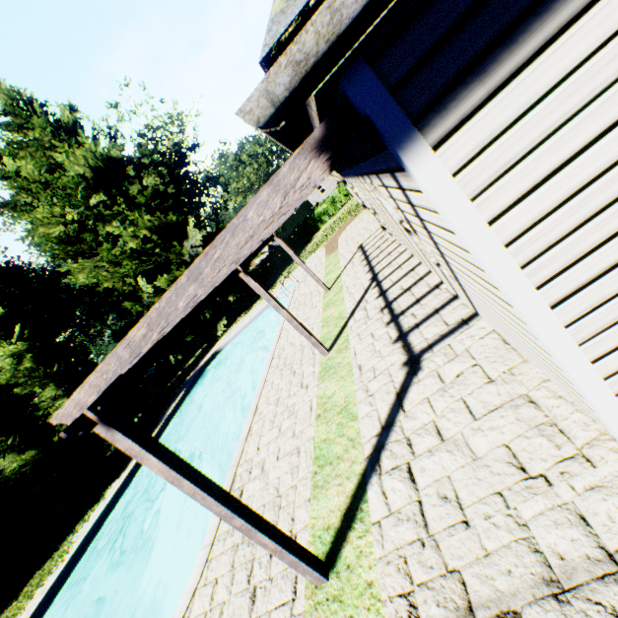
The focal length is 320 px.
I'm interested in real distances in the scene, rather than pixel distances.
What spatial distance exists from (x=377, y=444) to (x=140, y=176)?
103 feet

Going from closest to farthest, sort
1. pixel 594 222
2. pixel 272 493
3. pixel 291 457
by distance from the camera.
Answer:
pixel 594 222 < pixel 272 493 < pixel 291 457

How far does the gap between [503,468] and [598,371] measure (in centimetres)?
142

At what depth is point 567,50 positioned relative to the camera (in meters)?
1.41

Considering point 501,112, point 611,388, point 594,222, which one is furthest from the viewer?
point 611,388

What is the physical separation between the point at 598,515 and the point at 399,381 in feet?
9.26

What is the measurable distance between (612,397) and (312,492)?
3.82m

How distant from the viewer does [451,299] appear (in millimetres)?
5573

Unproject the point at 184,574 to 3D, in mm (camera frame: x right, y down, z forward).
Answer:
(-4150, 8869, 10579)

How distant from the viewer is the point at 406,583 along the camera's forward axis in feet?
9.23

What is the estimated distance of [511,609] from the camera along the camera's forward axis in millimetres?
2209

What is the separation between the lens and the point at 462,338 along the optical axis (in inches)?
182

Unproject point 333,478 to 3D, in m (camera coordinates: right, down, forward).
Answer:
(0.35, 2.41, 4.49)

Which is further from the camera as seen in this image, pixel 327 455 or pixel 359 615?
pixel 327 455

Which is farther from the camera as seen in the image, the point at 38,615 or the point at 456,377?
the point at 38,615

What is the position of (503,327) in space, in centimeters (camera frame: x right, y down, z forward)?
(206, 20, 333)

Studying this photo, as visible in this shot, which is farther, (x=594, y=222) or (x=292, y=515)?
(x=292, y=515)

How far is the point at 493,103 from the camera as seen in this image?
4.92 ft

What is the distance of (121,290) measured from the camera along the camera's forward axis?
87.1ft

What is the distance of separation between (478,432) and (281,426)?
14.5 ft

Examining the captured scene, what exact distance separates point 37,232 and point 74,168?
571cm

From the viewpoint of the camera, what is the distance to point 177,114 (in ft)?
89.0

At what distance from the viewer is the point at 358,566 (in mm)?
3272
